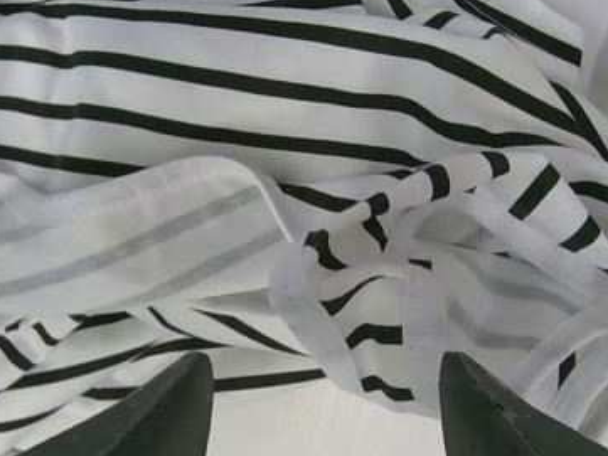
Estimate the extra distance from the camera to pixel (167, 339) compared with pixel (272, 44). (Unit: centimeters) Return JSON.
Answer:
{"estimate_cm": 6}
Estimate the extra distance from the camera to pixel (368, 426) compared with pixel (453, 58). (Unit: centimeters) Return JSON.
Answer:
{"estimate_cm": 8}
Less than 9 cm from the camera: is that where pixel (435, 209) is? Return JSON.
Answer:
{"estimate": false}
depth from camera for pixel (61, 214)
(Unit: centimeters) Return JSON.
Answer:
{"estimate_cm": 22}
What's the range from the camera to pixel (482, 259) (centimeters)? Return JSON.
Answer:
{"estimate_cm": 21}
how far pixel (482, 259) from pixel (272, 44)
(Unit: centimeters) Return JSON.
Answer:
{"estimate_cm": 10}
What distance is there between pixel (435, 209) and pixel (453, 58) (centimeters)? Return JSON.
Answer:
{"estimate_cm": 5}
